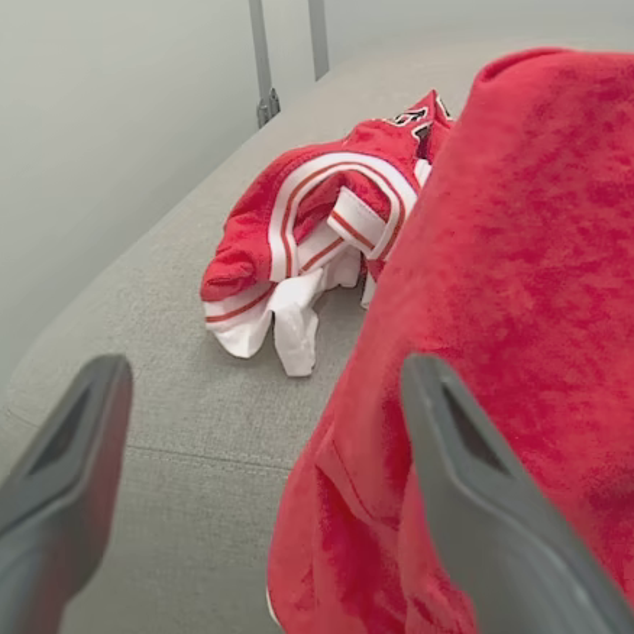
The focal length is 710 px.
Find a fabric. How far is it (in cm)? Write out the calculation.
Location: (271, 284)
Opposite edges: (252, 355), (363, 121)
Apparent size = sqrt((363 - 252)^2 + (355 - 121)^2) = 259 px
True size: about 15.3 cm
Depth = focal length * true size / apparent size = 710 * 15.3 / 259 = 41.9 cm
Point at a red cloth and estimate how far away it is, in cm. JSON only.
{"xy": [581, 272], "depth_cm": 15.4}
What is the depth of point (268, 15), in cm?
144.3
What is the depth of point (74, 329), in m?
0.497
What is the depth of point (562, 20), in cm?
116.6
